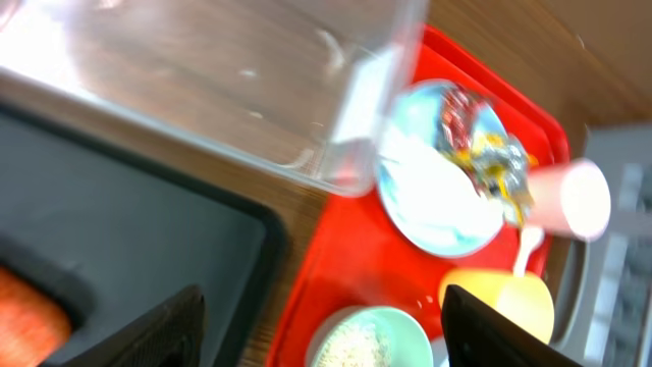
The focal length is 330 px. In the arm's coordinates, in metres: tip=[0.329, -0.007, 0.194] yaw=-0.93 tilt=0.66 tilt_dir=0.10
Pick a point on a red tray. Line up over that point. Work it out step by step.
Red tray: pixel (365, 268)
Going straight down, the gripper lands at: (237, 244)
Gap right in the picture ≈ 0.125 m
Gap up in the picture ≈ -0.027 m
Picture right, in the arm's axes = (cos(yaw), sin(yaw)) = (cos(-0.93), sin(-0.93)) = (0.598, -0.802)
Picture up, in the arm's axes = (-sin(yaw), cos(yaw)) = (0.802, 0.598)
Move = gap right * picture right + gap up * picture up = 0.125 * (0.598, -0.802) + (-0.027) * (0.802, 0.598) = (0.053, -0.116) m
New position = tip + move = (0.329, -0.007) + (0.053, -0.116) = (0.382, -0.123) m
Distance to move = sqrt(0.053^2 + (-0.116)^2) = 0.128 m
Already lined up (within 0.02 m)? 0.128 >= 0.02, so no
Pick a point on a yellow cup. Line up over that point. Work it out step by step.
Yellow cup: pixel (517, 295)
Going straight down, the gripper lands at: (237, 244)
Gap right in the picture ≈ 0.233 m
Gap up in the picture ≈ -0.044 m
Picture right, in the arm's axes = (cos(yaw), sin(yaw)) = (cos(-0.93), sin(-0.93)) = (0.598, -0.802)
Picture up, in the arm's axes = (-sin(yaw), cos(yaw)) = (0.802, 0.598)
Move = gap right * picture right + gap up * picture up = 0.233 * (0.598, -0.802) + (-0.044) * (0.802, 0.598) = (0.104, -0.213) m
New position = tip + move = (0.329, -0.007) + (0.104, -0.213) = (0.433, -0.220) m
Distance to move = sqrt(0.104^2 + (-0.213)^2) = 0.237 m
Already lined up (within 0.02 m)? 0.237 >= 0.02, so no
